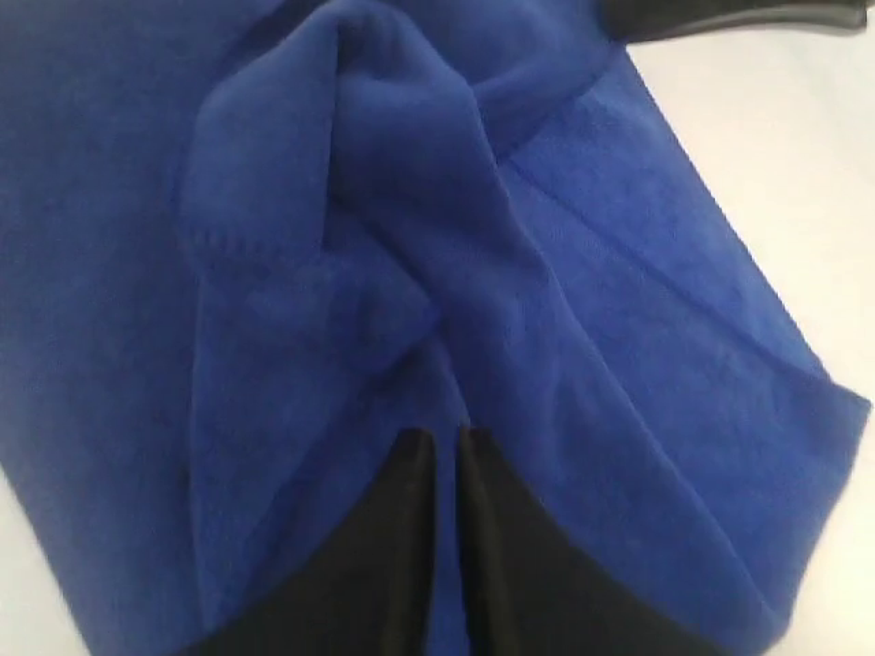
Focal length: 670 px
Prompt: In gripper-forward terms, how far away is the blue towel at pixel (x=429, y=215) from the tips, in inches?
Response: 5.1

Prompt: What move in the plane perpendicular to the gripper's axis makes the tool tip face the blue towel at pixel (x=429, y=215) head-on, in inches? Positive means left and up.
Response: +0.1, +0.6

